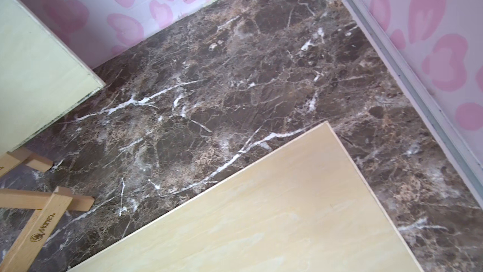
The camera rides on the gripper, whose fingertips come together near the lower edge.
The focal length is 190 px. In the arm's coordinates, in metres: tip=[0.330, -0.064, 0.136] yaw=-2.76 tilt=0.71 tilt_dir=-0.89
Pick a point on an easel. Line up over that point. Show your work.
Easel: at (50, 204)
Spot straight below the gripper: (293, 231)
Offset right in the image: about -0.303 m
Offset up in the image: about 0.024 m
Image right, in the arm's axes = (cos(yaw), sin(yaw)) = (cos(-2.76), sin(-2.76)) = (-0.928, -0.372)
Image up, in the arm's axes = (-sin(yaw), cos(yaw)) = (0.372, -0.928)
Move = offset right * image right + offset up * image up = -0.303 * (-0.928, -0.372) + 0.024 * (0.372, -0.928) = (0.290, 0.090) m
Goal = tip + move = (0.330, -0.064) + (0.290, 0.090) = (0.620, 0.026) m
Distance to move = sqrt(0.290^2 + 0.090^2) = 0.304 m
Lined up before the move (within 0.02 m)? 0.304 >= 0.02, so no
